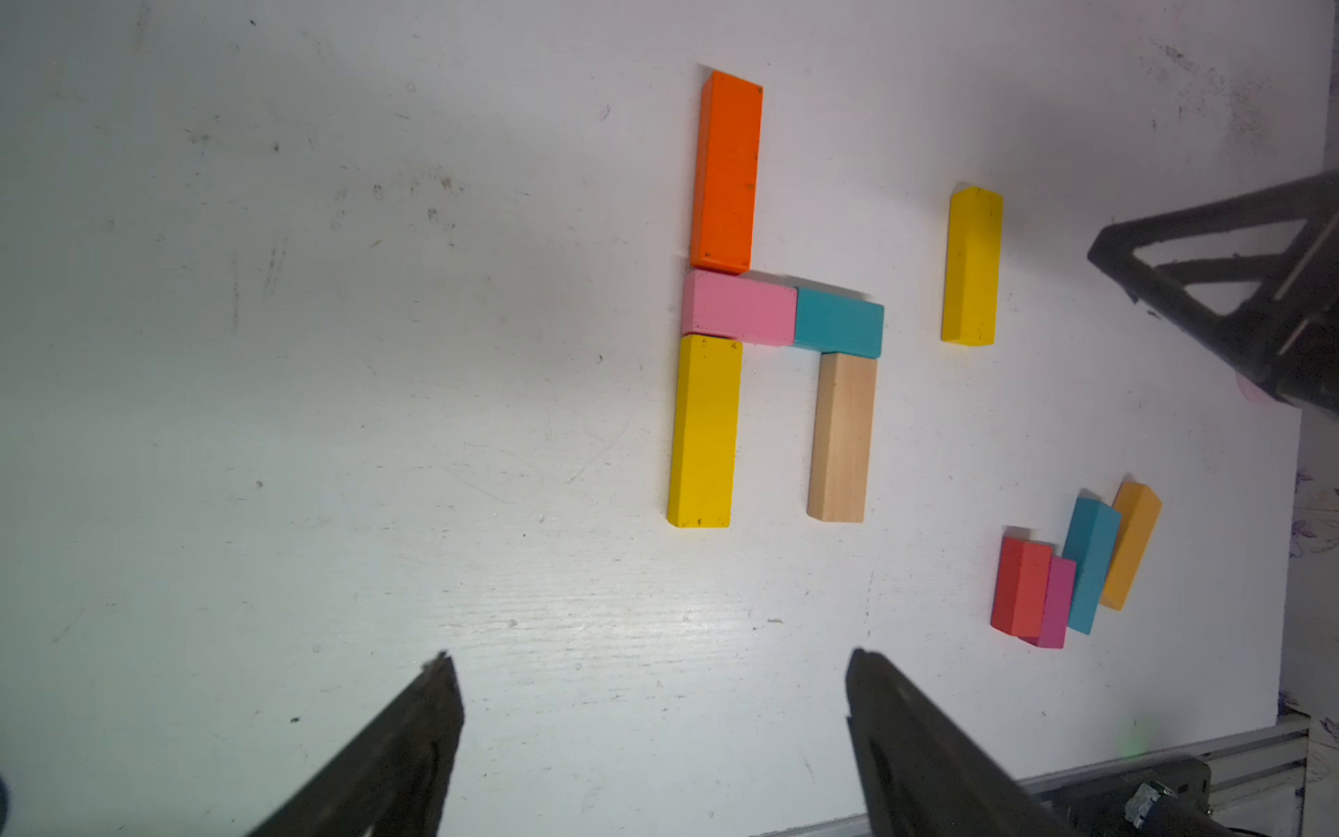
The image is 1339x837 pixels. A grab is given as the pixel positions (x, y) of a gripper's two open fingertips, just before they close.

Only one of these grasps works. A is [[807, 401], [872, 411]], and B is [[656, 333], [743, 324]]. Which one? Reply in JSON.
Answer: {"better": "A", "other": "finger_hits_object"}

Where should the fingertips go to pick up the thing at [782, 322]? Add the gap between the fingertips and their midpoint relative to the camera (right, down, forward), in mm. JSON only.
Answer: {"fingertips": [[646, 347], [758, 379]], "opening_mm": 64, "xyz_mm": [22, -23, 242]}

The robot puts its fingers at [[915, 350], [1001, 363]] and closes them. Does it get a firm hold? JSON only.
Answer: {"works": false, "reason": "slips"}

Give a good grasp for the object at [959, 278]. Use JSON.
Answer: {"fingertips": [[921, 281], [1008, 301]]}

